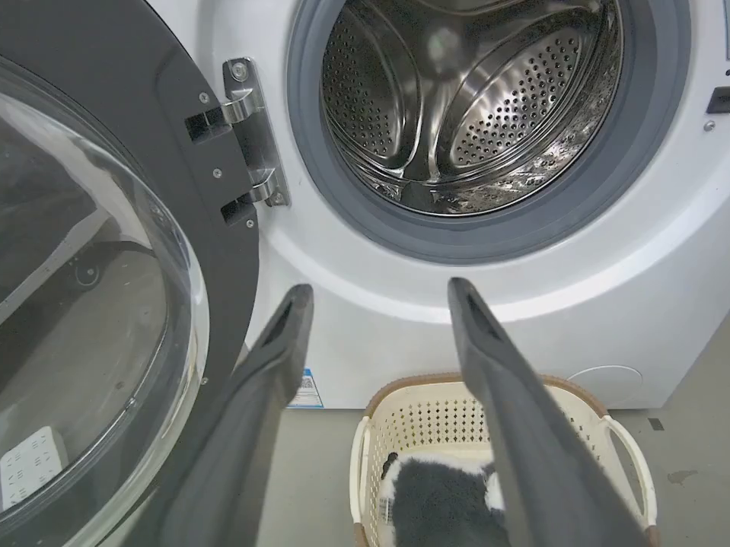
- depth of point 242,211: 0.378 metres
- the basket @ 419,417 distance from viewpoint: 0.546 metres
